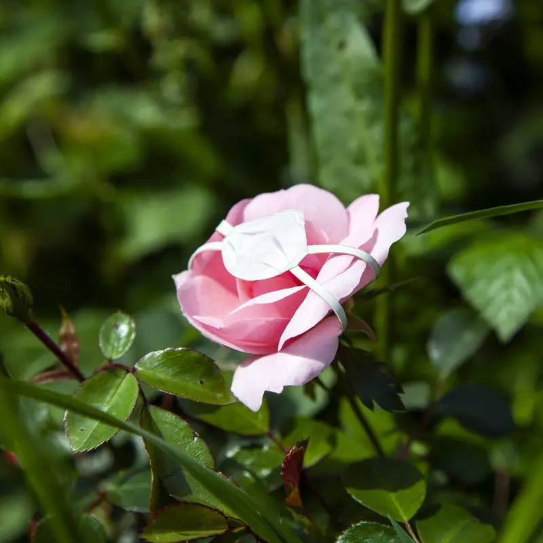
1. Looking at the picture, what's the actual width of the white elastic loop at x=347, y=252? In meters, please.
Around 0.003 meters.
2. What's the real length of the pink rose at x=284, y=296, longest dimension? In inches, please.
Around 3.4 inches.
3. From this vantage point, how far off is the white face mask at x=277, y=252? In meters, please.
Around 0.357 meters.
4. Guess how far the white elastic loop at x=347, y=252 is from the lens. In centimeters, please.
Around 35.4 centimeters.
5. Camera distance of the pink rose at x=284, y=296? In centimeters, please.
Around 34.9 centimeters.
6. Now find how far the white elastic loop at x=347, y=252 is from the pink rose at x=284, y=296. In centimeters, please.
Around 2.7 centimeters.
